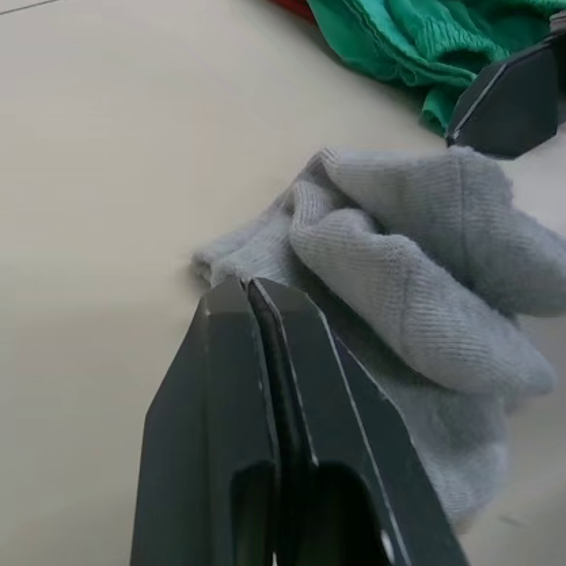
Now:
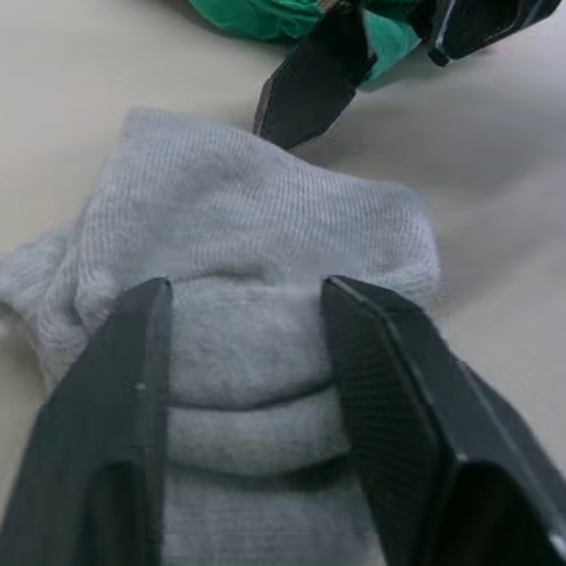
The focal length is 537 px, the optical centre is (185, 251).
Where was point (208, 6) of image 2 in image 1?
[335, 37]
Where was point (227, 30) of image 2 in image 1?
[348, 63]
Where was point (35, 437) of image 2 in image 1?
on the gripper
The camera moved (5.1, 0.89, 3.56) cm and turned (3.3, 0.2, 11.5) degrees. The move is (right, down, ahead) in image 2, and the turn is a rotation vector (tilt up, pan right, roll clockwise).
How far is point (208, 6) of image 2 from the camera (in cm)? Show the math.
Match in image 1: (335, 37)
Lens distortion: small
Without the rotation = (335, 37) rotated by (-3.3, -0.2, -11.5) degrees = (288, 47)
Shift in x = 288 - 208 = 80 px
Pixels from centre = 288 - 185 = 103 px
Depth = (focal length × move right - pixels from centre × move ahead) / shift = (537 × 5.1 - 103 × 3.56) / 80 = (2738.7 - 366.68) / 80 = 2372.02 / 80 = 29.7 cm
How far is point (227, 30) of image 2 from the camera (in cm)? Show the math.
Match in image 1: (348, 63)
Lens distortion: small
Without the rotation = (348, 63) rotated by (-3.3, -0.2, -11.5) degrees = (306, 69)
Shift in x = 306 - 227 = 79 px
Pixels from centre = 306 - 185 = 121 px
Depth = (focal length × move right - pixels from centre × move ahead) / shift = (537 × 5.1 - 121 × 3.56) / 79 = (2738.7 - 430.76) / 79 = 2307.94 / 79 = 29.2 cm
